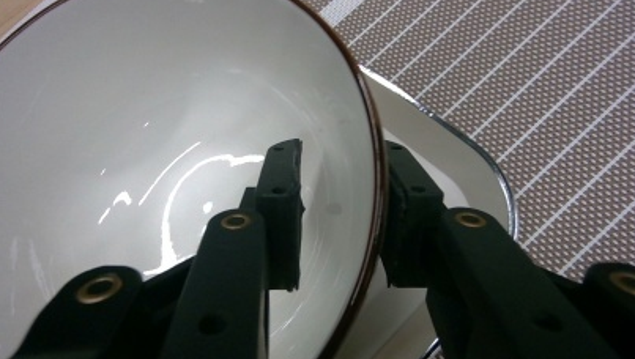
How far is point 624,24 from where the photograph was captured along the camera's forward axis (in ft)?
0.432

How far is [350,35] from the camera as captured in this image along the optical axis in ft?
0.500

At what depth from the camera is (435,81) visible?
139 mm

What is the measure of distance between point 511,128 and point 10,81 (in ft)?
0.543

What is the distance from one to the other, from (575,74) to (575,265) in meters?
0.071

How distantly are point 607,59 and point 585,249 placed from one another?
7.3cm

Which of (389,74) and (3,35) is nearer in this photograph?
(389,74)

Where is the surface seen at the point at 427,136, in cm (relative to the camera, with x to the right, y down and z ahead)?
(3.9, -1.6, 12.3)

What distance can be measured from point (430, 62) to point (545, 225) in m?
0.076

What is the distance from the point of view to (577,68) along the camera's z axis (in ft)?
0.426

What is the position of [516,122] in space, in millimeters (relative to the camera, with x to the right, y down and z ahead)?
(75, -22, 129)

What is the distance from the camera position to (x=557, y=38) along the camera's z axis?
135mm

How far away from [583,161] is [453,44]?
6.6 centimetres

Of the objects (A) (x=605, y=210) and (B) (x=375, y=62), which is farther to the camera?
(B) (x=375, y=62)

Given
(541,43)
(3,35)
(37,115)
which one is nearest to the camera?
(37,115)

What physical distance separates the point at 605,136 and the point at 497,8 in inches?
2.60

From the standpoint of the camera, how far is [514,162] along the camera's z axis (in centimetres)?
12.5

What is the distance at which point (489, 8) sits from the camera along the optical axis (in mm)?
143

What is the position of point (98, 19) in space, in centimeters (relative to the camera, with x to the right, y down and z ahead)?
(-6.5, -4.7, 10.0)

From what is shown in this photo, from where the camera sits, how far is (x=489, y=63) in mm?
137

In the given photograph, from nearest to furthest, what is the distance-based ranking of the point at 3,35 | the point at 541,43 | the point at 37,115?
the point at 37,115 < the point at 541,43 < the point at 3,35

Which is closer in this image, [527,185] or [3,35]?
[527,185]

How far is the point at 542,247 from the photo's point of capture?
4.56 inches
